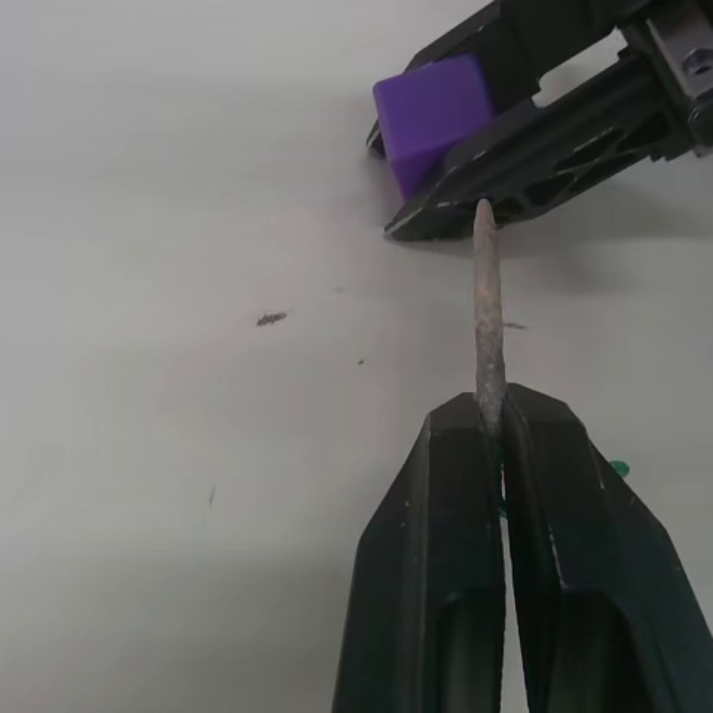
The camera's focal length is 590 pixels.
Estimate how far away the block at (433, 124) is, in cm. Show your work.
Real size: about 3.1 cm
Endpoints: (384, 143), (490, 103)
Apparent size = sqrt((490 - 384)^2 + (143 - 103)^2) = 113 px
Distance from the camera = focal length * real size / apparent size = 590 * 3.1 / 113 = 16.2 cm
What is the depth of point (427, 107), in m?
0.158
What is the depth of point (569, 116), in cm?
13.9
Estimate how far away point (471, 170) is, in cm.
14.7
